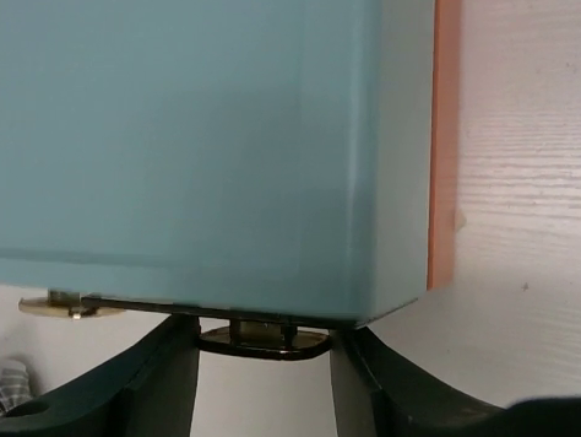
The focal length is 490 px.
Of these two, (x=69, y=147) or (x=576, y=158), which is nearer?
(x=69, y=147)

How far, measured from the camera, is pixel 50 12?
13.6 centimetres

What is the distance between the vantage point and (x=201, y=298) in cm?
10.8

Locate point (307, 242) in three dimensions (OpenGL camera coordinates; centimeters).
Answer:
(0.3, -0.5, -9.8)

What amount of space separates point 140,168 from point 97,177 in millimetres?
14

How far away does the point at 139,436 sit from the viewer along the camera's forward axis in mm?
82

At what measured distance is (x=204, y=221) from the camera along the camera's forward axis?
0.11 m

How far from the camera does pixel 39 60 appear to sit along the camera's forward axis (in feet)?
0.45

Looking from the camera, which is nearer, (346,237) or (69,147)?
(346,237)

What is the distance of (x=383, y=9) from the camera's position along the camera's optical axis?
3.88 inches

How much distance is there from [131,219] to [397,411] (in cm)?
8.1

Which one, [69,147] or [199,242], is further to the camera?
[69,147]

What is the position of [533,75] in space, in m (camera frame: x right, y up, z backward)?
(0.107, 0.062, -0.217)

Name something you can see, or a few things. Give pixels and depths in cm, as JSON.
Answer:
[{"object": "faint horizontal grain shows", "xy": [563, 199], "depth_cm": 20.9}]

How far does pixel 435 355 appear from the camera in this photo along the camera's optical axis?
0.746 ft

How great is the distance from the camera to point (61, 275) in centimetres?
12.8

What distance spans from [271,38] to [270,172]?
2.9 cm

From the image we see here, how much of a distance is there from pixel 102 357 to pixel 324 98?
11.12 inches
